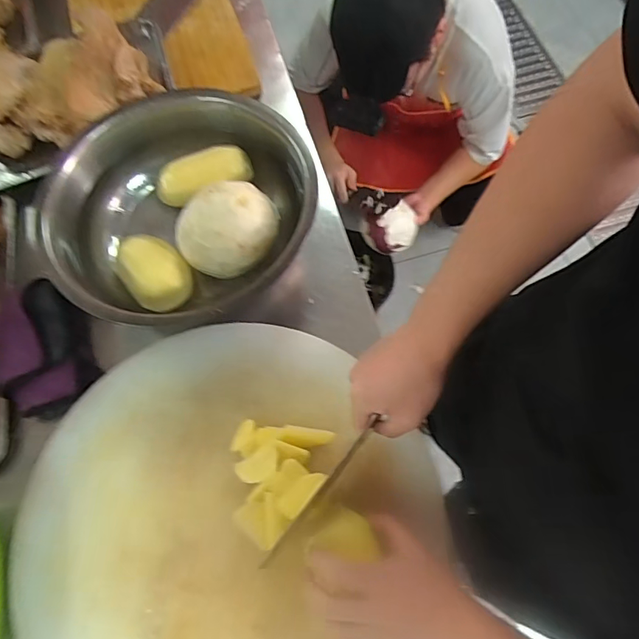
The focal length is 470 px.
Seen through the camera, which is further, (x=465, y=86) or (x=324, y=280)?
(x=465, y=86)

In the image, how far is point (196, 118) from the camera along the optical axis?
0.687m

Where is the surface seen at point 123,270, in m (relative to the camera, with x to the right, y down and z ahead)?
(-0.256, -0.064, 0.618)

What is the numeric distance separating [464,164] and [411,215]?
0.813 ft

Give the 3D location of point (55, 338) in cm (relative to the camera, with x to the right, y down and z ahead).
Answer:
(-33.9, 2.4, 60.7)

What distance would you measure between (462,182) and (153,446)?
1010mm

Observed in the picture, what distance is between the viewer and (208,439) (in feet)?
1.816

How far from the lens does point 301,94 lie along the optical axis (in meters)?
1.235

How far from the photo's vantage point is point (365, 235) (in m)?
1.083

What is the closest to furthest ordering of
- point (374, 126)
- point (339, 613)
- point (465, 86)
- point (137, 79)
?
point (339, 613) → point (137, 79) → point (374, 126) → point (465, 86)

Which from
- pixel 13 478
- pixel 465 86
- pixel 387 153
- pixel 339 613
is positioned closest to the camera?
pixel 339 613

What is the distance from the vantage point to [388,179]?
1327 millimetres

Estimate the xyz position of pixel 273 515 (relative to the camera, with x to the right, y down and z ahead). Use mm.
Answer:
(-48, 205, 498)

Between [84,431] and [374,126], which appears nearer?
[84,431]

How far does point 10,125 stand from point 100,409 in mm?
472

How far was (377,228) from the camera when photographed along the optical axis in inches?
41.79

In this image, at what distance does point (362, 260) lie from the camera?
1.391 metres

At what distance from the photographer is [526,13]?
2.127 m

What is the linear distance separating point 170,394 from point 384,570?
0.309m

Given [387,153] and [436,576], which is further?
[387,153]

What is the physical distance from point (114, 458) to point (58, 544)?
0.325ft

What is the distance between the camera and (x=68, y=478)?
52.8cm

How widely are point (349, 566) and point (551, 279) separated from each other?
31.4 cm
